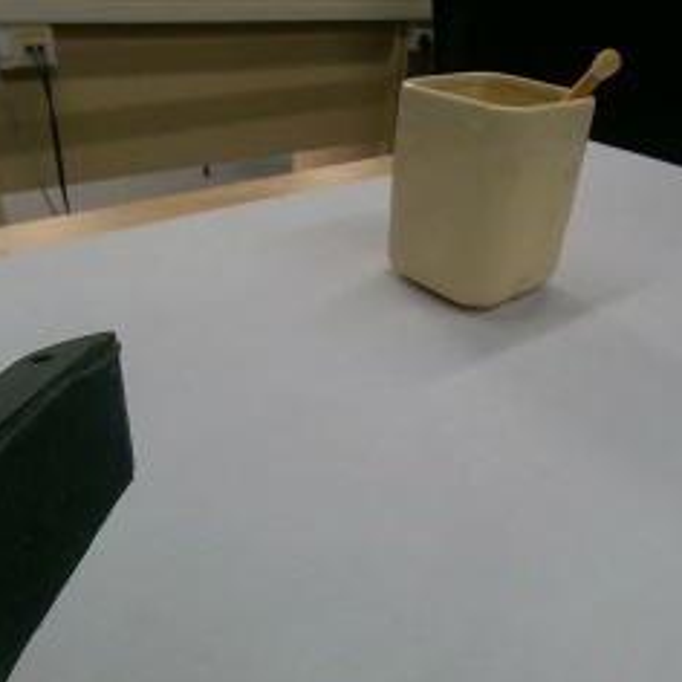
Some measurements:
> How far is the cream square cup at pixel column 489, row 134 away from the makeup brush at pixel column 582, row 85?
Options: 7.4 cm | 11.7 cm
7.4 cm
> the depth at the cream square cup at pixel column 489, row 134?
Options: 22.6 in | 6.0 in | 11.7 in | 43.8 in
11.7 in
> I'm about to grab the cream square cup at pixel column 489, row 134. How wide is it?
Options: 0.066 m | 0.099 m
0.099 m
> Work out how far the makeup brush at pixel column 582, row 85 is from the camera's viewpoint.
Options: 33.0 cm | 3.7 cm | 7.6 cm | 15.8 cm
33.0 cm
